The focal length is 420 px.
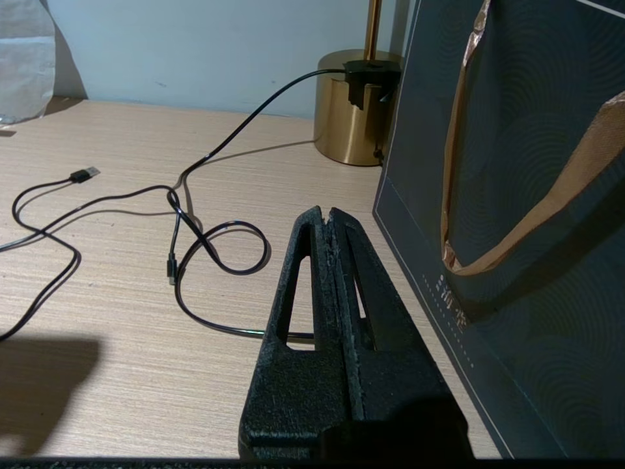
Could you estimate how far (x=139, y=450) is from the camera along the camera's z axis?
0.891 feet

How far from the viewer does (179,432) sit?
0.931 feet

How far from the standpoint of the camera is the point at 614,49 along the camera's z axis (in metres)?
0.18

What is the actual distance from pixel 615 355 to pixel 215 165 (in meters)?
0.45

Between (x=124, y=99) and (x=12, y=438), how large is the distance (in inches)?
20.43

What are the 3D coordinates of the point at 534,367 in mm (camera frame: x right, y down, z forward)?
(130, 79, 253)

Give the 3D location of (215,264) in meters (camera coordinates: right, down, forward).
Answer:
(-0.094, 0.029, 0.403)

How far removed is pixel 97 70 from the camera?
61.2 centimetres

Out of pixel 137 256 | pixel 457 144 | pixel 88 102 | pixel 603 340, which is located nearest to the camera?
pixel 603 340

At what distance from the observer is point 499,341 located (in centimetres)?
28.3

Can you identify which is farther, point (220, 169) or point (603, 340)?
point (220, 169)

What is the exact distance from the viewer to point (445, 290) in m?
0.35

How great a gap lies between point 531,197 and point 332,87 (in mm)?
326

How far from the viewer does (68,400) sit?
0.962 ft

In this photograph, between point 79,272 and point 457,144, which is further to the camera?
point 79,272

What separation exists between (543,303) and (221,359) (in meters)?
0.23

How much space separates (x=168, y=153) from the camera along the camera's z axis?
1.765ft
